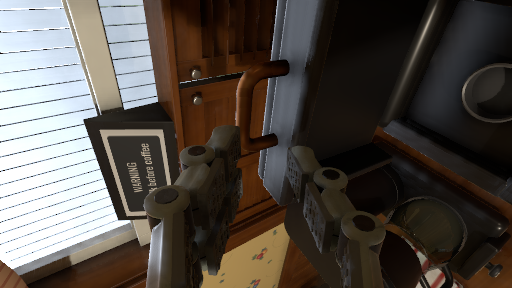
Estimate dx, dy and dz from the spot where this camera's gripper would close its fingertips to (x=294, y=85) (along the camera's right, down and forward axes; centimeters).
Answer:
(1.9, -4.9, 2.3)

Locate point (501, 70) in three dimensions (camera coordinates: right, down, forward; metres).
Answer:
(0.219, -0.066, 0.244)

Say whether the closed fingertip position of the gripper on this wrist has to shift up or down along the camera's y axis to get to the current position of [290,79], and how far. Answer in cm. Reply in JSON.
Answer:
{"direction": "up", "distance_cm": 5.4}

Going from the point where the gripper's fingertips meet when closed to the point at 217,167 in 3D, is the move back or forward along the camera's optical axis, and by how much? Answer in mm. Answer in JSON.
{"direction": "back", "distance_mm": 38}

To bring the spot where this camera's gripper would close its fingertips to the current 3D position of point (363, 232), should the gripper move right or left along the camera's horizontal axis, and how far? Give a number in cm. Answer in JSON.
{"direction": "right", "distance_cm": 3.2}

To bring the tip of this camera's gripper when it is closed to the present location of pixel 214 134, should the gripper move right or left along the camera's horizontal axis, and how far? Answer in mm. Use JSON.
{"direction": "left", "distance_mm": 25}

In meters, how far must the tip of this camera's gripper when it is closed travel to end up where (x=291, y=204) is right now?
0.388

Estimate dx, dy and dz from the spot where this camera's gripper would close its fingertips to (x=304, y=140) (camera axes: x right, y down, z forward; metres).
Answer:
(0.029, -0.016, 0.044)

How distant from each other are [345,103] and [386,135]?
0.451 metres

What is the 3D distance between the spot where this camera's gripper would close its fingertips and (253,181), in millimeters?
570

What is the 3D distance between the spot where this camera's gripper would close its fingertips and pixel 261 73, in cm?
5.7

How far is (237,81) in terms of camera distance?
0.500m

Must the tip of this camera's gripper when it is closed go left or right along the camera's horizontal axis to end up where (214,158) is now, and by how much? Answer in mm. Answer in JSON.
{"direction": "left", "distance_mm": 22}

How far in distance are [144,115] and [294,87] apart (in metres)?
0.345

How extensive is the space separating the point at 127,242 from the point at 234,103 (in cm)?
45.9

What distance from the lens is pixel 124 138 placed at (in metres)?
0.444

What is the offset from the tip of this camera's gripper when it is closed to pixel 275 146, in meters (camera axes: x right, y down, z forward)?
(0.010, -0.011, 0.062)

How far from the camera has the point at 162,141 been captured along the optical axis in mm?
457

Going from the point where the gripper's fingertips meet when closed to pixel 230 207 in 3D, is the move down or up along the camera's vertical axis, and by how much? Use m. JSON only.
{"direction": "down", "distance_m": 0.018}

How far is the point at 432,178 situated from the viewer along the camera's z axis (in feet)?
1.740
